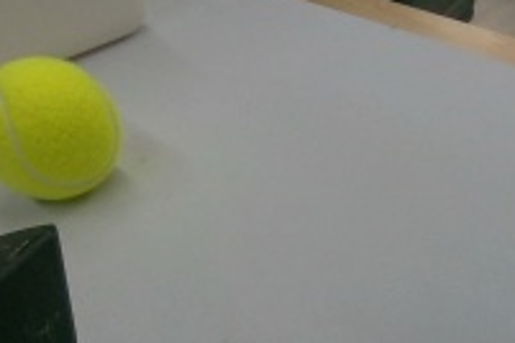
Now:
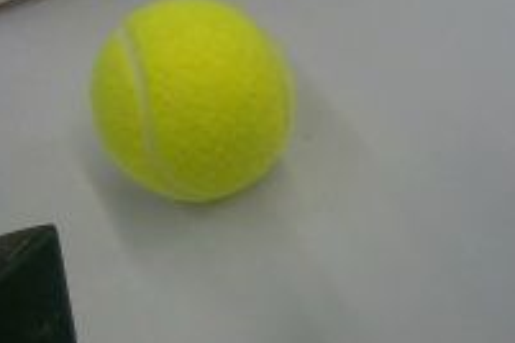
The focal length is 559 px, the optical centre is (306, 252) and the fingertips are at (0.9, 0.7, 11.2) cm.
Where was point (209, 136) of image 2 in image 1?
[55, 127]
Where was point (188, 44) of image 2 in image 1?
[33, 74]
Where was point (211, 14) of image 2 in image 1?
[48, 60]
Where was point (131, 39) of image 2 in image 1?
out of view
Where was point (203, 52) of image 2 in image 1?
[45, 77]
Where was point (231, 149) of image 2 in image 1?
[74, 137]
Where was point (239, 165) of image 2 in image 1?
[83, 150]
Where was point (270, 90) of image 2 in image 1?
[97, 100]
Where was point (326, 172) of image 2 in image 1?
[160, 176]
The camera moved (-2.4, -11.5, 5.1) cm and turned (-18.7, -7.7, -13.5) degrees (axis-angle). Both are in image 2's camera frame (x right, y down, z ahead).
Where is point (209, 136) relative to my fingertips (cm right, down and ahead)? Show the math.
Same point in image 1: (55, 127)
Lens distortion: small
With the camera's turn undone = (55, 127) rotated by (18.7, 7.7, 13.5) degrees = (171, -130)
Parallax in y = -130 - 136 = -266 px
Pixels from centre = -130 - 252 = -382 px
Depth = (focal length * move down - pixels from centre * move ahead) / parallax = (559 * (-11.5) - (-382) * 5.1) / (-266) = (-6428.5 - (-1948.2)) / (-266) = -4480.3 / (-266) = 16.8 cm
Right of the camera = (x - centre x) * depth / focal length = (209 - 306) * 16.8 / 559 = -2.9 cm
Down from the camera = (y - centre y) * depth / focal length = (136 - 252) * 16.8 / 559 = -3.5 cm
Offset = (right, down, depth) - fingertips = (-2.9, -3.5, 16.8) - (0.9, 0.7, 11.2) = (-3.8, -4.2, 5.6) cm
Between the fingers? no
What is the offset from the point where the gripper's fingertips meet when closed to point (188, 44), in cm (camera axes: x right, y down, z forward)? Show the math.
Same point in image 1: (33, 74)
Lens distortion: small
With the camera's turn undone = (33, 74) rotated by (18.7, 7.7, 13.5) degrees = (155, -204)
Parallax in y = -204 - 44 = -248 px
Pixels from centre = -204 - 252 = -456 px
Depth = (focal length * move down - pixels from centre * move ahead) / parallax = (559 * (-11.5) - (-456) * 5.1) / (-248) = (-6428.5 - (-2325.6)) / (-248) = -4102.9 / (-248) = 16.5 cm
Right of the camera = (x - centre x) * depth / focal length = (188 - 306) * 16.5 / 559 = -3.5 cm
Down from the camera = (y - centre y) * depth / focal length = (44 - 252) * 16.5 / 559 = -6.1 cm
Offset = (right, down, depth) - fingertips = (-3.5, -6.1, 16.5) - (0.9, 0.7, 11.2) = (-4.4, -6.8, 5.3) cm
Between the fingers? no
